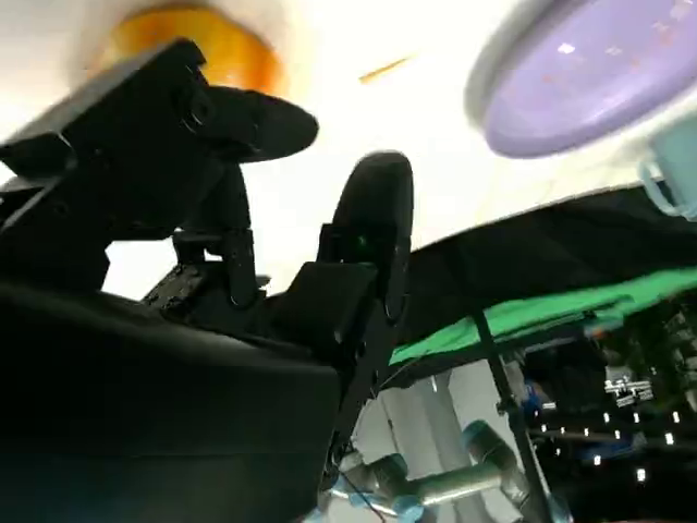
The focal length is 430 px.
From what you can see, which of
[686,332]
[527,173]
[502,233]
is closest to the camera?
[527,173]

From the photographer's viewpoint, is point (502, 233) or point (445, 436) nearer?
point (502, 233)

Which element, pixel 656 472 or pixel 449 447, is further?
pixel 656 472

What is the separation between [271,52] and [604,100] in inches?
11.41

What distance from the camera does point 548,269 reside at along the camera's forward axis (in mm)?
832

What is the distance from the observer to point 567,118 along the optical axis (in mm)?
365

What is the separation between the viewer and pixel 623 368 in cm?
346.4

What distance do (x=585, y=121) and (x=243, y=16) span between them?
30.7cm

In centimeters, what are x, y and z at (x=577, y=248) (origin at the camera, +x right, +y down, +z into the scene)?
(46.0, -3.4, 85.3)

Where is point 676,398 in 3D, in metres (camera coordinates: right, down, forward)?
(2.750, 1.113, 3.538)

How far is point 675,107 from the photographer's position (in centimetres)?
42.6

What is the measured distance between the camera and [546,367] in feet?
9.424

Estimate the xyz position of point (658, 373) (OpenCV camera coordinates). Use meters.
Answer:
(2.479, 0.862, 3.381)

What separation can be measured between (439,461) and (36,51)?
1797mm

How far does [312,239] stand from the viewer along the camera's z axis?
480 mm

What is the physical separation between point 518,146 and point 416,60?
0.468ft

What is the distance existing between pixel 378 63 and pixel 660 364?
4.047 metres

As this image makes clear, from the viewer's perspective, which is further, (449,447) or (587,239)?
(449,447)

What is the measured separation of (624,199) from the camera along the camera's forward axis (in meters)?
0.858

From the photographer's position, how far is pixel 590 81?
33.4 cm

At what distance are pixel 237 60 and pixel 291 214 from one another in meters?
0.207

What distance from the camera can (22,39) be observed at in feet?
0.629

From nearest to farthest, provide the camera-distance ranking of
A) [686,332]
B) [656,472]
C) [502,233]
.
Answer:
1. [502,233]
2. [686,332]
3. [656,472]
